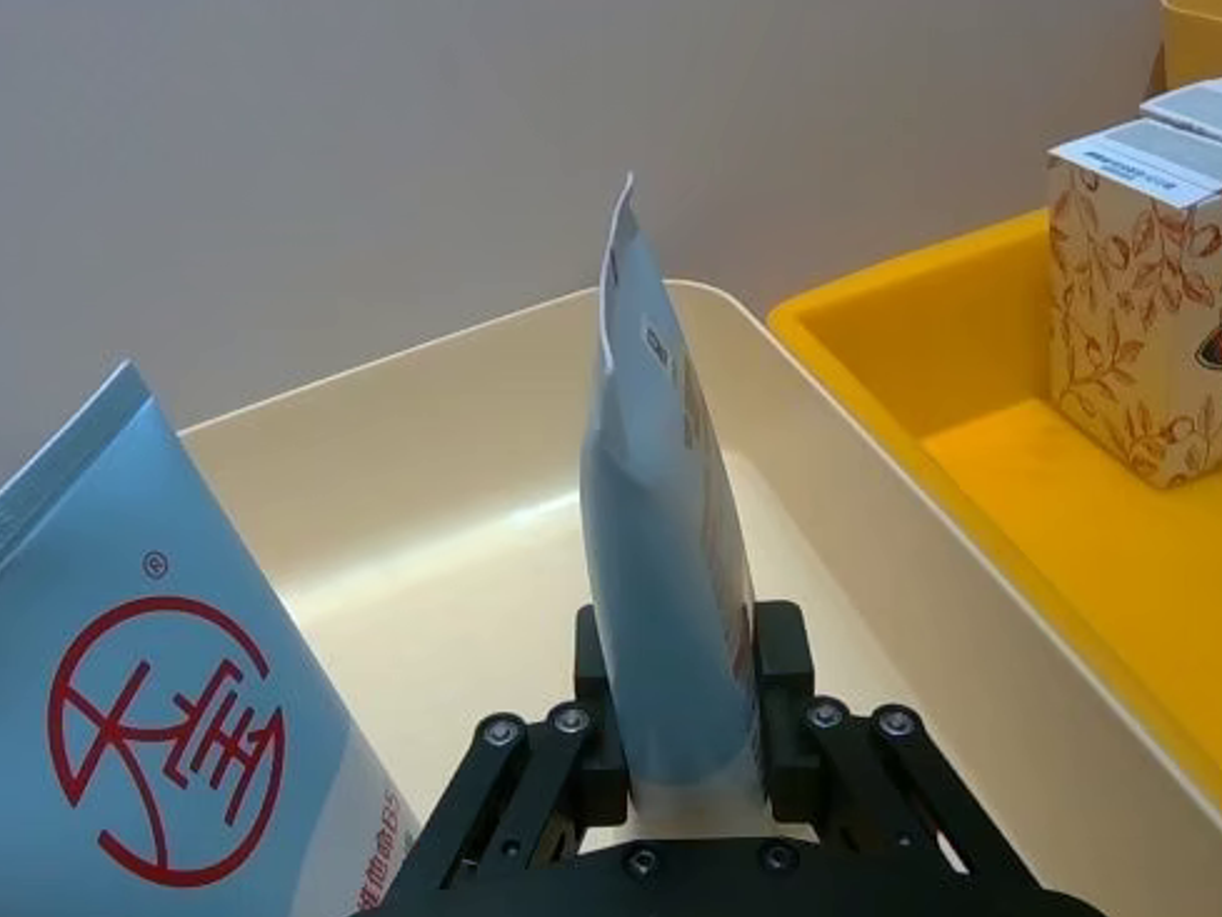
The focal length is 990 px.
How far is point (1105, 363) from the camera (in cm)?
31.8
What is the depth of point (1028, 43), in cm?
36.9
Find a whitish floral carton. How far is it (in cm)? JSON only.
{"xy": [1155, 206], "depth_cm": 26.8}
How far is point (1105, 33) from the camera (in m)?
0.375
